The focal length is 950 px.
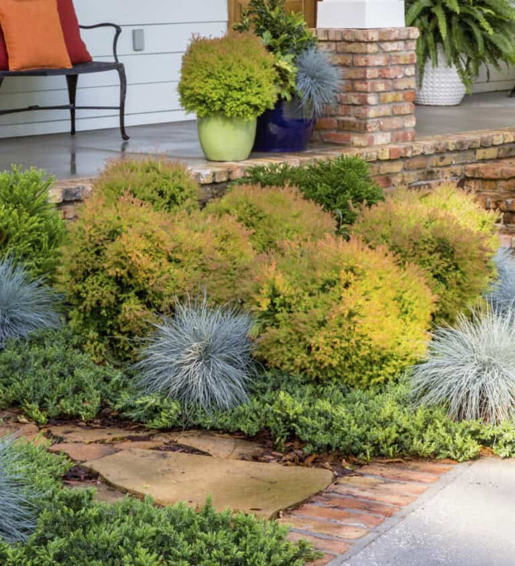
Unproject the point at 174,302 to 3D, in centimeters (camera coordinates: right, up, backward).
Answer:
(-30, -7, -349)

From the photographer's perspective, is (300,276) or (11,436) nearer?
(11,436)

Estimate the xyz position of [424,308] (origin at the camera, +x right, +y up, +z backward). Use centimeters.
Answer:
(58, -9, -329)

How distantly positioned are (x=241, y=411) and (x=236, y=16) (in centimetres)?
550

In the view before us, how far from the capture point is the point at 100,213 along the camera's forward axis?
357 centimetres

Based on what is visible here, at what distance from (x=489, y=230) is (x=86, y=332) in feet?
5.69

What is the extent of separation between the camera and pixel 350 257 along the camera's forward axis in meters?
3.20

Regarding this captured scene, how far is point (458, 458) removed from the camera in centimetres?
280

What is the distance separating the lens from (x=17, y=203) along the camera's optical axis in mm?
3941

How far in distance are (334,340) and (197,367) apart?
46 centimetres

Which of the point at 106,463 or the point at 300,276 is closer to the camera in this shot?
the point at 106,463

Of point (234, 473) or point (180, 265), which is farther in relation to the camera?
point (180, 265)

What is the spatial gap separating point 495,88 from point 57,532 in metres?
8.60

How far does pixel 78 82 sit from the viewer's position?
23.0 ft

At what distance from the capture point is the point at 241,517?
2.22m

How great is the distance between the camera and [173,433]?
306cm

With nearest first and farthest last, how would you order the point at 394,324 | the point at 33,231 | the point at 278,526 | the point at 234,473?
the point at 278,526 → the point at 234,473 → the point at 394,324 → the point at 33,231

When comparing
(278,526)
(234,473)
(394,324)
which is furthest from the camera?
(394,324)

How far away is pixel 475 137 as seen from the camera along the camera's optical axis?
6156 mm

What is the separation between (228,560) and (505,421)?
46.1 inches

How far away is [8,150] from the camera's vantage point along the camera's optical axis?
591 cm

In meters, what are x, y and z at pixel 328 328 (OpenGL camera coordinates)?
(0.23, -0.15, -3.10)

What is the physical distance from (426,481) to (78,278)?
5.08 ft
